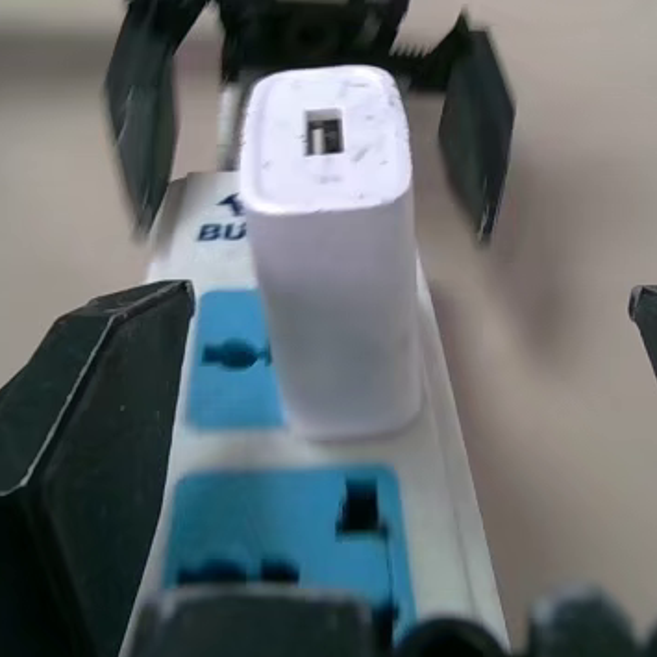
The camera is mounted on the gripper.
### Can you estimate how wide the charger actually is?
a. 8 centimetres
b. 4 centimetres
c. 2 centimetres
c

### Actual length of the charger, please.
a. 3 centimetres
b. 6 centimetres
b

